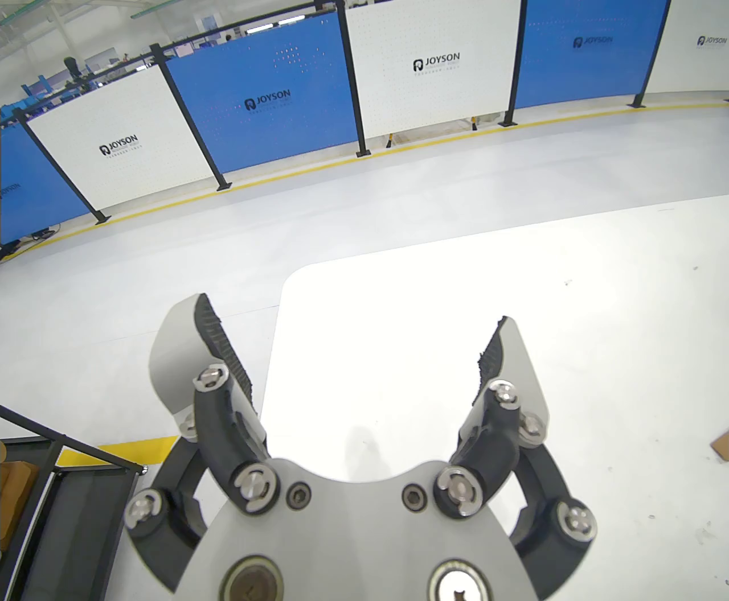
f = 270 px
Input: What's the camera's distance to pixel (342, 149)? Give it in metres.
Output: 2.625 metres.
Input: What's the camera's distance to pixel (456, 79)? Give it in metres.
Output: 2.271 metres.
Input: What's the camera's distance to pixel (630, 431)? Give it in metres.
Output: 0.218 metres.
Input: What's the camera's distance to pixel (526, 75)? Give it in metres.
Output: 2.278 metres.
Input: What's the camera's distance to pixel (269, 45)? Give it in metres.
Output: 1.959 metres.
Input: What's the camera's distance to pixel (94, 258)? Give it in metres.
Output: 2.159 metres.
